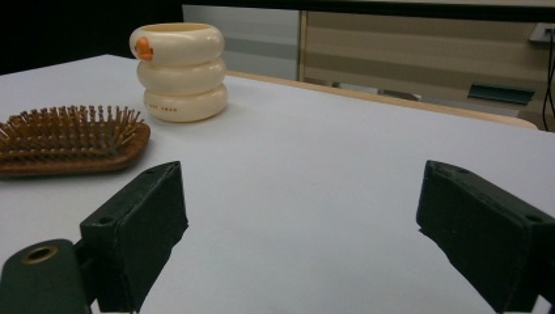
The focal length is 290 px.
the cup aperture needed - 9 centimetres
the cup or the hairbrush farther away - the cup
